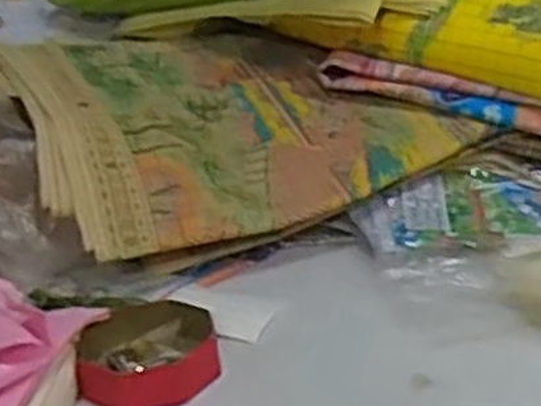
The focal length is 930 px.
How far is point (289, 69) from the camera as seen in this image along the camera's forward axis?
112.1 cm

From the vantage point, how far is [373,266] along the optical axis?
3.082 feet

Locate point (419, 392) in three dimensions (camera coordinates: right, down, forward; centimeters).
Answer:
(12.4, 15.7, 75.9)

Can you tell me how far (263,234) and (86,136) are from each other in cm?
20.0

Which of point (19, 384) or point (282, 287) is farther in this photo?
point (282, 287)

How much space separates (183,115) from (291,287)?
0.837ft

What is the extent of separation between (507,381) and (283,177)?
351mm

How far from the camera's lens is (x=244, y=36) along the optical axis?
1149mm

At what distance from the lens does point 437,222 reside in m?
0.967

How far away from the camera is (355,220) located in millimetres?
993

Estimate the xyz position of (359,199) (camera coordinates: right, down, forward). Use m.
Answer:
(0.095, -0.004, 0.975)

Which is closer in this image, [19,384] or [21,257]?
[19,384]

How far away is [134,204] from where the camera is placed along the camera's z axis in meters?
0.929

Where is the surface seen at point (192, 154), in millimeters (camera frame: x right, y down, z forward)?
(-81, -53, 1011)

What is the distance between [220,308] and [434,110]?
1.086ft

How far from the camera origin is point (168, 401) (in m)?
0.782

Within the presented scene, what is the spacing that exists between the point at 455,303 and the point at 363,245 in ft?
0.473

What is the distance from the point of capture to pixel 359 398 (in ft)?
2.484

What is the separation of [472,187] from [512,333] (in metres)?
0.232

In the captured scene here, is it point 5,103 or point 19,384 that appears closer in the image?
point 19,384

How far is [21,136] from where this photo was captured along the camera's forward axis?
0.939m
